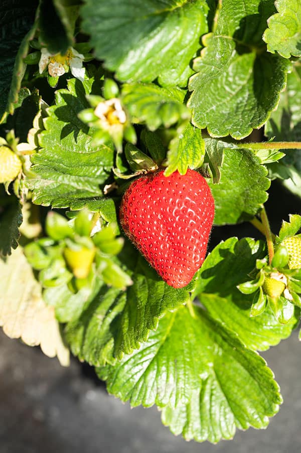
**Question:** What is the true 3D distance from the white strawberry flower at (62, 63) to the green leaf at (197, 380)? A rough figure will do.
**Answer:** 17 centimetres

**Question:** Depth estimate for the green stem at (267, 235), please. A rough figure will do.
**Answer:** 33 centimetres

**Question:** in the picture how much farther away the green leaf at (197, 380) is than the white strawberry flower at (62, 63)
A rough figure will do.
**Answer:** 6 centimetres

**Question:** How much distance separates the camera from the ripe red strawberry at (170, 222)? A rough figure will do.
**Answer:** 30 centimetres

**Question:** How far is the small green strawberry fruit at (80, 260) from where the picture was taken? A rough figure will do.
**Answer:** 25 centimetres

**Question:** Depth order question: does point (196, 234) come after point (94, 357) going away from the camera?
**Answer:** No

